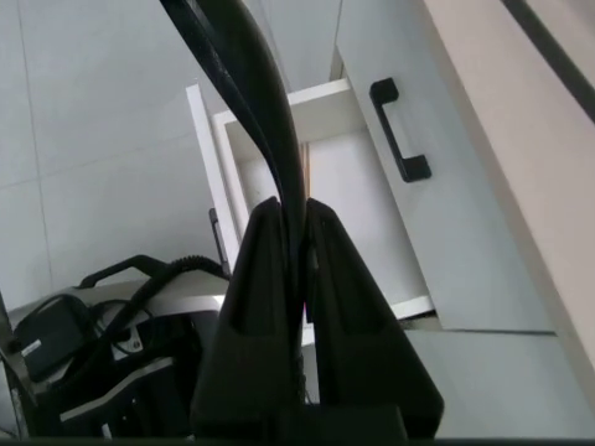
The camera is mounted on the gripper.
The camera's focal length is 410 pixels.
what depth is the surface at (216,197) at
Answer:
Depth: 48.3 cm.
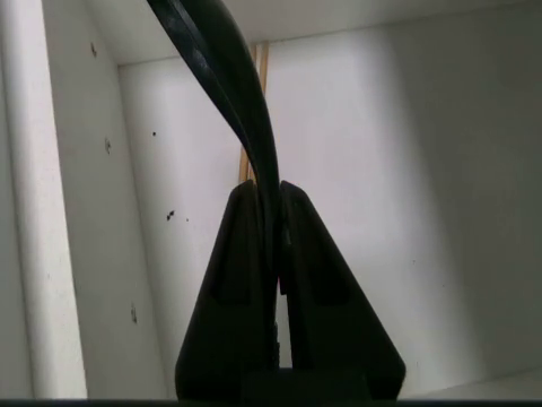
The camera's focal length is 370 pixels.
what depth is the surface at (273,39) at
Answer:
Depth: 28.9 cm.
